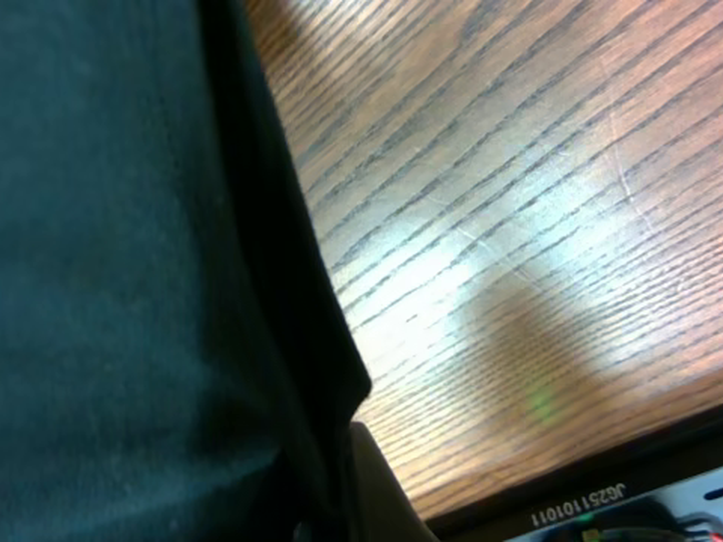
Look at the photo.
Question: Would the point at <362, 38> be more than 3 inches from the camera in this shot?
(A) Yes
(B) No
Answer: A

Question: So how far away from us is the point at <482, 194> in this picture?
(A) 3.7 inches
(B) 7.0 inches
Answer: B

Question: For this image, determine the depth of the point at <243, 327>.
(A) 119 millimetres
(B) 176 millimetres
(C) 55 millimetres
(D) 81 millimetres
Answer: B

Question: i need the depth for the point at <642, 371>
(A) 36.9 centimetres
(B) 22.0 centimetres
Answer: B

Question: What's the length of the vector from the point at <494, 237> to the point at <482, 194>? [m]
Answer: 0.018 metres

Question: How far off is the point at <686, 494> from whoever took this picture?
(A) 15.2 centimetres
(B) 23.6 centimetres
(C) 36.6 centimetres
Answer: B

